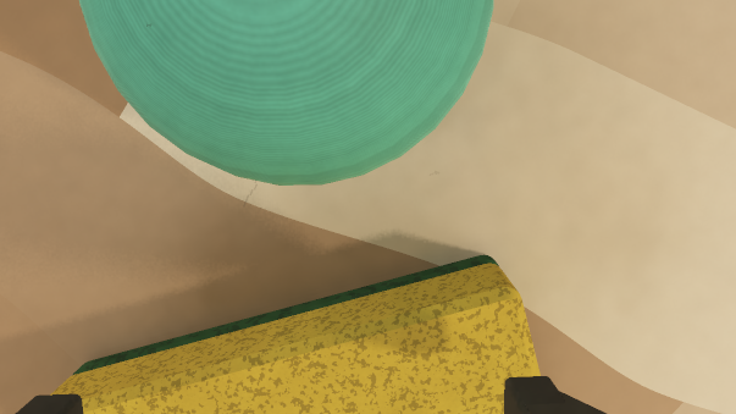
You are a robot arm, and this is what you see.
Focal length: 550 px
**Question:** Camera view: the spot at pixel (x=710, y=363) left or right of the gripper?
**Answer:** Right

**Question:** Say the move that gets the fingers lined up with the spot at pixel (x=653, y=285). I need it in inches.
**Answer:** Right 3 inches, up 0 inches

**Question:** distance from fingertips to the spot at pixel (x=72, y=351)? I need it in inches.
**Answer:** Approx. 3 inches

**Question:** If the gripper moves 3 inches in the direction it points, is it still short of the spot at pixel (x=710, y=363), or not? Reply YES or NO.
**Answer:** NO

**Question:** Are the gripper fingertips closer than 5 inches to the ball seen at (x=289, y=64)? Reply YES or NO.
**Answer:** YES

